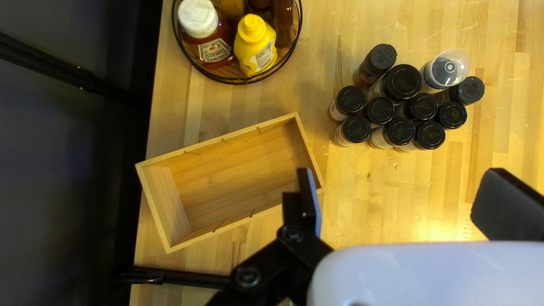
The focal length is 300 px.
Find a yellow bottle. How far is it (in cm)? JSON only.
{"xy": [255, 52], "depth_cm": 45.2}
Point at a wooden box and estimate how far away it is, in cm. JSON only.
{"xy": [218, 181], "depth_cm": 57.2}
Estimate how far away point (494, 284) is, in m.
0.069
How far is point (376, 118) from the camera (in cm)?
47.0
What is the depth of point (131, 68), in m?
0.792
